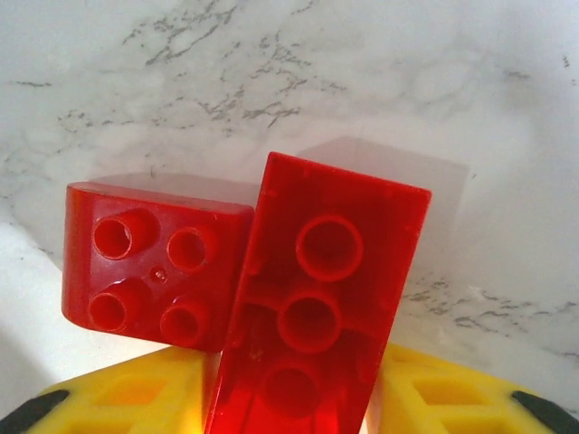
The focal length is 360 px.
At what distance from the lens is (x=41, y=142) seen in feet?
0.31

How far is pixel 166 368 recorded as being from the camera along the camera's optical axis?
7.3 centimetres

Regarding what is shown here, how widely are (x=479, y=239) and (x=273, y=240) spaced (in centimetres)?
5.3

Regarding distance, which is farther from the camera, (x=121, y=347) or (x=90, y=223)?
(x=121, y=347)

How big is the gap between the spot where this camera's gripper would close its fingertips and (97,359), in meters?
0.06

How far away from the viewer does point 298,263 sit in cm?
7.2

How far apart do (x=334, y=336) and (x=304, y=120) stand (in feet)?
0.17

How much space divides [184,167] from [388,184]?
5.3cm

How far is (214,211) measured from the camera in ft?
0.25

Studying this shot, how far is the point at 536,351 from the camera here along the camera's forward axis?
9.0 centimetres

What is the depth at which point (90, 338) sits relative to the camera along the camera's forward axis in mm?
102

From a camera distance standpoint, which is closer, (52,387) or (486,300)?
(52,387)

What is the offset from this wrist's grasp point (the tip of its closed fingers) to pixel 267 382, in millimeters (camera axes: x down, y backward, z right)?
(-2, 19, -5)

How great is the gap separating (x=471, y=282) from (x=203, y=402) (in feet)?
0.23

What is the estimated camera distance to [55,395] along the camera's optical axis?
6.2 cm

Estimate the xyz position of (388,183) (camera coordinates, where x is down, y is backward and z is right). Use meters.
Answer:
(-0.007, -0.067, 0.019)

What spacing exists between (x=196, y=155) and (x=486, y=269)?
0.08 meters

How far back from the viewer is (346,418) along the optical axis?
0.245ft

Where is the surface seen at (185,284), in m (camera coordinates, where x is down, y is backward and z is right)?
(0.014, -0.077, -0.023)

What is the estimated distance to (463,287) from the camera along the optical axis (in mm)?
90

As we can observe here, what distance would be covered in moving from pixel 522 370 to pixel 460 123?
0.215 feet

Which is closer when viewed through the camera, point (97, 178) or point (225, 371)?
point (225, 371)

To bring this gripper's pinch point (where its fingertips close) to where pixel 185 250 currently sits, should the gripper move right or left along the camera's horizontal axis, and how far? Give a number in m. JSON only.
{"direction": "left", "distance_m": 0.023}

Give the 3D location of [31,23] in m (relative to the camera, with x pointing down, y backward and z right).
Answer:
(-0.051, -0.092, -0.067)
